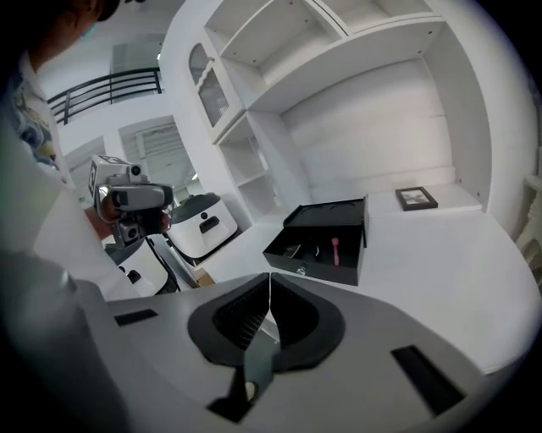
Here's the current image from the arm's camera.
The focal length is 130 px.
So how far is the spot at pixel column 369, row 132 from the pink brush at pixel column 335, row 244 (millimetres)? Around 459 millimetres
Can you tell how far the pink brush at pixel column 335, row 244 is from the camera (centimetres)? Around 31.3 centimetres
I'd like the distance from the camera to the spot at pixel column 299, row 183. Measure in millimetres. Around 606 millimetres
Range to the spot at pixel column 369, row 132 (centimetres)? Around 38.0 centimetres
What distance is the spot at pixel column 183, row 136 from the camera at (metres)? Around 1.323 metres
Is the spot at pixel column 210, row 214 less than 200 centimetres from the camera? Yes
